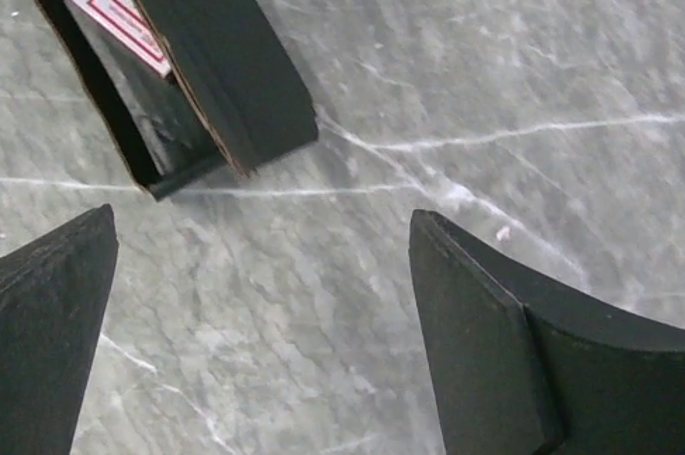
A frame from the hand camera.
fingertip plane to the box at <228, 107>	7 centimeters
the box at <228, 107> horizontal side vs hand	left
